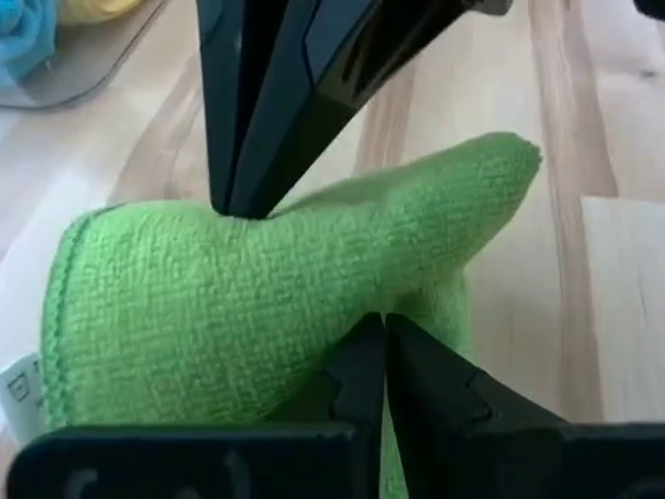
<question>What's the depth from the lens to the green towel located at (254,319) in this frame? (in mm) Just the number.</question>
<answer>83</answer>
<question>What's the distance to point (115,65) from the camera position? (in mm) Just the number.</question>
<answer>244</answer>
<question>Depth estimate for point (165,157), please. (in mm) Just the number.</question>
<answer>202</answer>
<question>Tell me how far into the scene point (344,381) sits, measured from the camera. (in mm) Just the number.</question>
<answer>70</answer>
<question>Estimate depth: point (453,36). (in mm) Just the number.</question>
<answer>227</answer>
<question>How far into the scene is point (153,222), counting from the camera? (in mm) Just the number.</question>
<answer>95</answer>
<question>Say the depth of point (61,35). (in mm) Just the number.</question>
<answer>261</answer>
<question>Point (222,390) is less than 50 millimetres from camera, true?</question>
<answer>no</answer>
